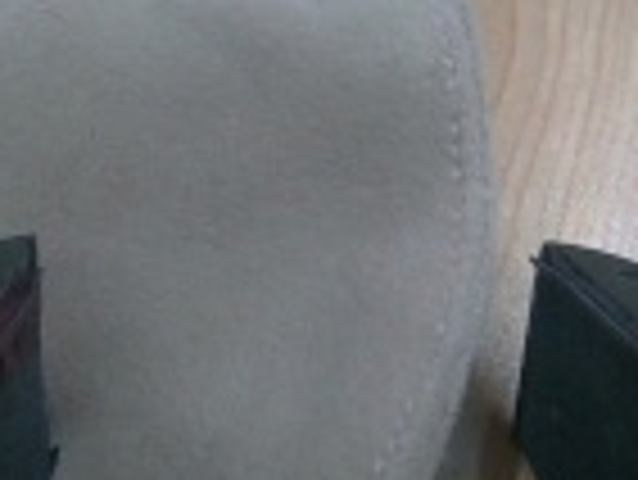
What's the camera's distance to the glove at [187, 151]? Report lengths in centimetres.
10.9 cm.
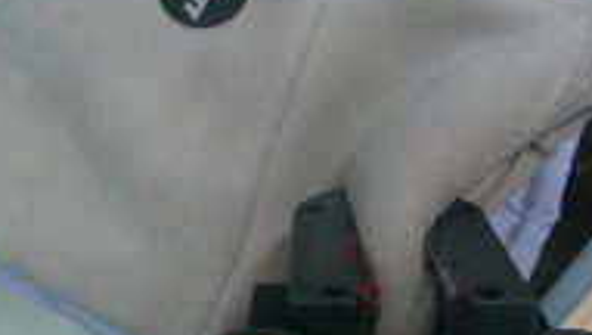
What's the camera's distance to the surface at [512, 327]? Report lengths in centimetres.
7.4 cm.
